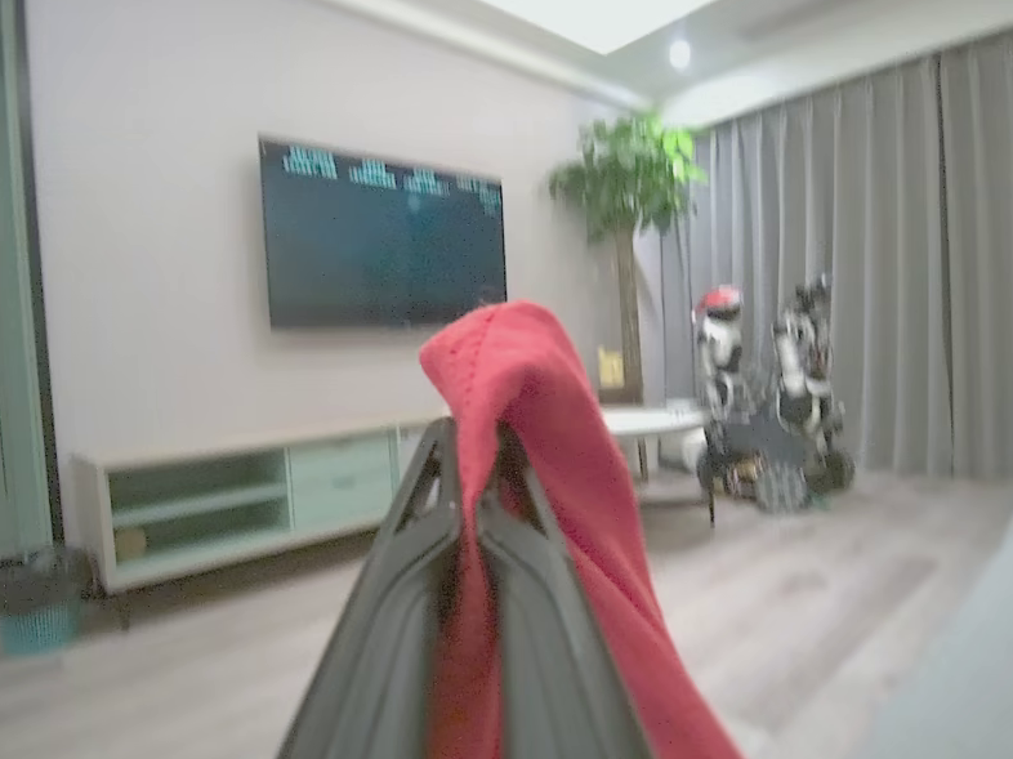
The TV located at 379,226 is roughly 71 cm across.
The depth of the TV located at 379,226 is 269 cm.
